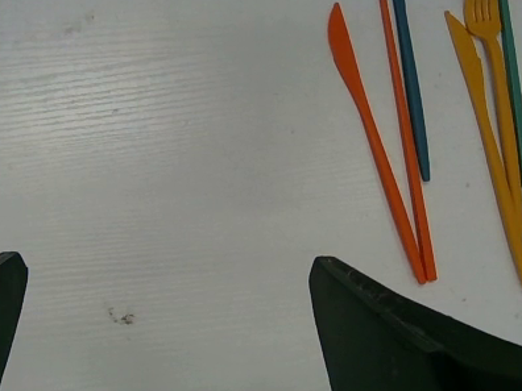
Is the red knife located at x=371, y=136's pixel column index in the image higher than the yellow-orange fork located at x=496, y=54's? No.
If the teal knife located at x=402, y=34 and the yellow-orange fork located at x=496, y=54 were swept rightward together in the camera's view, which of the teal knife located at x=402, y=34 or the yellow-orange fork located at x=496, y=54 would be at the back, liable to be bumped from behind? The teal knife.
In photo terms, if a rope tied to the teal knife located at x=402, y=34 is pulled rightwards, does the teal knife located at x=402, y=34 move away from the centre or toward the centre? Away from the centre.
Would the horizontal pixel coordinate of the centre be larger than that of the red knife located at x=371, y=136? No.
